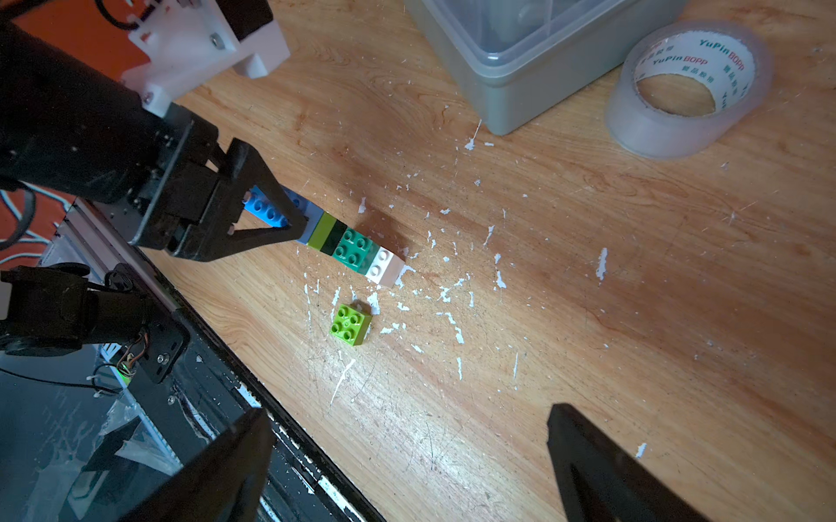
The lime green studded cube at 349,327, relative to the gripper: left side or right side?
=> left
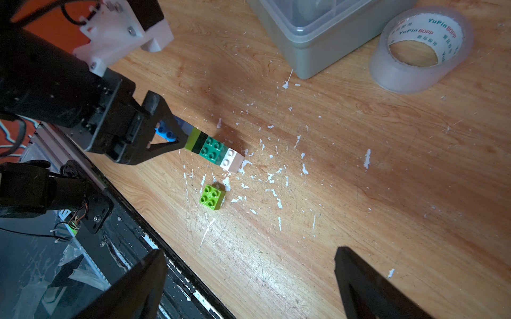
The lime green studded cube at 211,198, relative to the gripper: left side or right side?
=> left
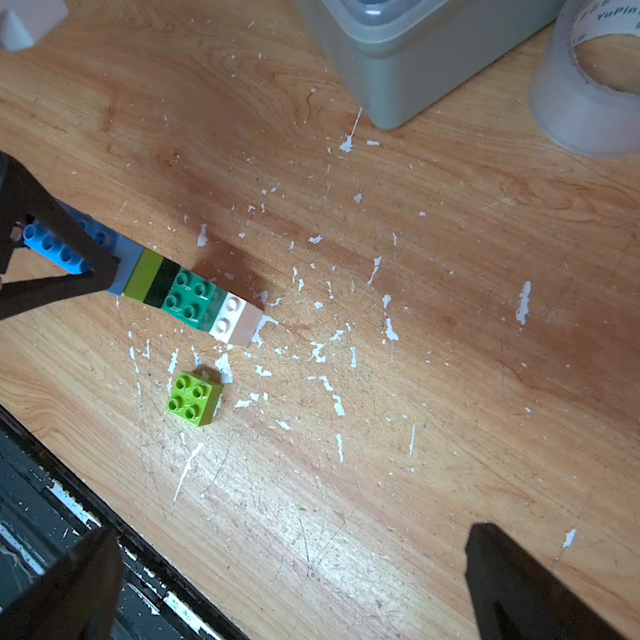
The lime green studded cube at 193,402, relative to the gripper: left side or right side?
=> left
